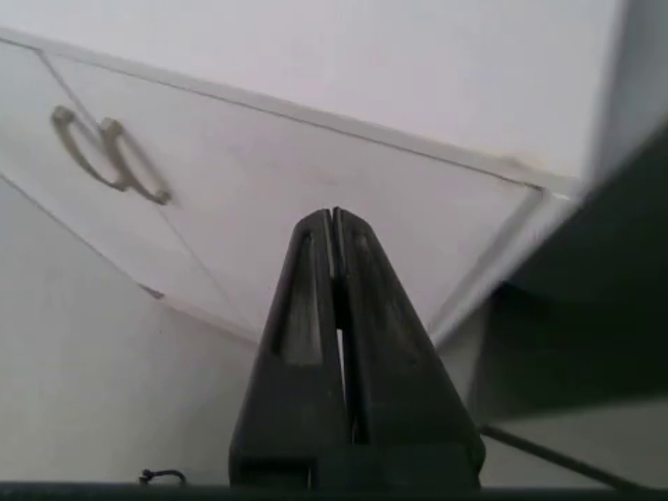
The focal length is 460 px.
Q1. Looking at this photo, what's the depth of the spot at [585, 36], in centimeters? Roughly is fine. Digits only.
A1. 23

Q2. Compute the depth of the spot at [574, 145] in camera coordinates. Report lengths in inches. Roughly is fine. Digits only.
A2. 8

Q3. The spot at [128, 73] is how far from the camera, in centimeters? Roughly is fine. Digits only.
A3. 25

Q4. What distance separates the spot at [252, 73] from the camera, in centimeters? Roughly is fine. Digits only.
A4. 23

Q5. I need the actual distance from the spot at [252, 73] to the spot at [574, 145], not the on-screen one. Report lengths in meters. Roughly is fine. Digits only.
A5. 0.16

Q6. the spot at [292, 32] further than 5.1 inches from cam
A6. yes

